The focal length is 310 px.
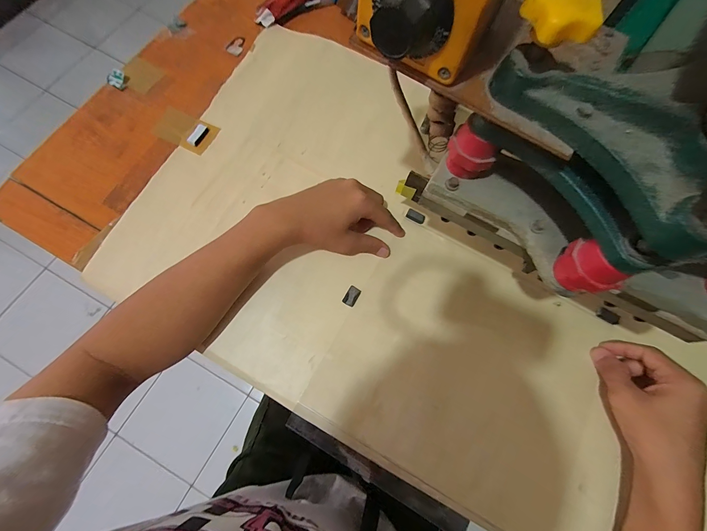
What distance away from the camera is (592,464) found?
0.329m

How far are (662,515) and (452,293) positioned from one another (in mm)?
256

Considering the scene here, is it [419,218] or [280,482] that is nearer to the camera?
[419,218]

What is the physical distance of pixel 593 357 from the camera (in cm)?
36.2

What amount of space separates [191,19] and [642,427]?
0.804 metres

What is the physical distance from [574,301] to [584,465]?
0.180 meters

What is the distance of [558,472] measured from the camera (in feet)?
1.082

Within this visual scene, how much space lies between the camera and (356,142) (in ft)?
1.447

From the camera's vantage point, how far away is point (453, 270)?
1.236ft

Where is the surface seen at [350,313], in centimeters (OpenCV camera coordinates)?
(-0.4, 5.6, 36.1)

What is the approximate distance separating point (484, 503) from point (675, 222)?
0.321m

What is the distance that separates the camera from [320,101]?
44.9 cm

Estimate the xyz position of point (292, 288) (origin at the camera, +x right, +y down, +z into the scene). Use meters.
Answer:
(-0.072, 0.027, 0.366)

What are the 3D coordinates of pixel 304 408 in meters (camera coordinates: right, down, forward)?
(-0.054, 0.156, 0.336)

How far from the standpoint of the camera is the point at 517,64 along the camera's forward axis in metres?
0.179

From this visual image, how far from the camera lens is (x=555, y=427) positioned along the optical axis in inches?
13.32

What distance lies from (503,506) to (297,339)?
0.279m

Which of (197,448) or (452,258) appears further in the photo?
(197,448)

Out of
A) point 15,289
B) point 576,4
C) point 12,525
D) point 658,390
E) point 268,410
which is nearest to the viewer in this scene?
point 576,4

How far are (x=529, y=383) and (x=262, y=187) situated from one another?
40.2 cm

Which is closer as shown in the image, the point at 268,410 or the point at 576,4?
the point at 576,4

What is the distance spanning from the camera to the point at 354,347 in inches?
13.89

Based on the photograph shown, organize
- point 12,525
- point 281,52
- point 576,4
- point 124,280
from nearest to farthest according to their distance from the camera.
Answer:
point 576,4
point 12,525
point 124,280
point 281,52
